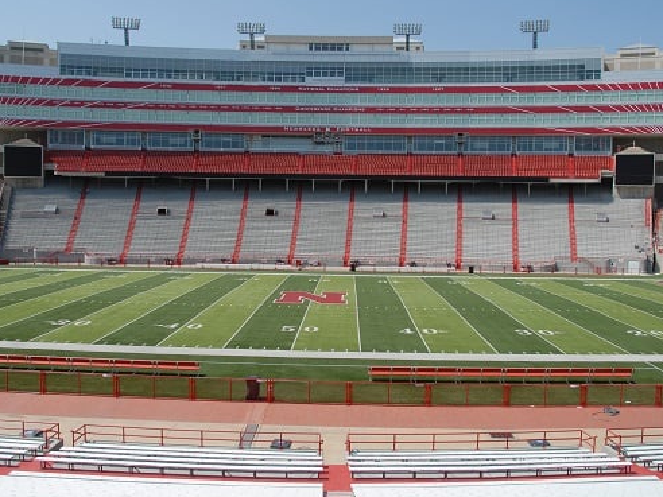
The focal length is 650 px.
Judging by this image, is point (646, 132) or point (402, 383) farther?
point (646, 132)

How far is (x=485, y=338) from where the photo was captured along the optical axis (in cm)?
2494

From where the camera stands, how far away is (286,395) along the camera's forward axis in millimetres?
17532

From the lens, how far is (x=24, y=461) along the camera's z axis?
1181 cm

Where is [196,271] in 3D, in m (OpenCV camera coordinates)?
(-10.10, 1.71, 48.22)

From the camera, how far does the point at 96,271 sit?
153 feet

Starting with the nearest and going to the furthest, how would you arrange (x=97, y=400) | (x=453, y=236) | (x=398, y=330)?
(x=97, y=400) → (x=398, y=330) → (x=453, y=236)

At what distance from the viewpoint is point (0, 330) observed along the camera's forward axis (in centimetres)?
2495

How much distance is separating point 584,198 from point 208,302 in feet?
131

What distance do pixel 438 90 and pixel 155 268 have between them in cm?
3195

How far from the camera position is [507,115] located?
6161 centimetres

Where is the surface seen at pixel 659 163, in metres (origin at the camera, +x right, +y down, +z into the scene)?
(30.61, -7.92, 60.04)

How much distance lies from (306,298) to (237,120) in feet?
109

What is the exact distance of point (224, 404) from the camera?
16789mm

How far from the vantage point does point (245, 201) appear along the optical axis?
199 feet

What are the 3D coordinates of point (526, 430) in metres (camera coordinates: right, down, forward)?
(4.56, 4.26, 15.14)

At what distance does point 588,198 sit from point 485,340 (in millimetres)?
39173

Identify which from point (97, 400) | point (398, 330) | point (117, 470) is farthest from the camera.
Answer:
point (398, 330)

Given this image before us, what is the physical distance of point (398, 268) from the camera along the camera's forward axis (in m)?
52.0

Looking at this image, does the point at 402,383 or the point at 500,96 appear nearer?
the point at 402,383

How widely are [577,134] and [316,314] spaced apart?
4122 cm

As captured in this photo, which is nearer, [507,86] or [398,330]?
[398,330]

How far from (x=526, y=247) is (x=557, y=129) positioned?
1390cm
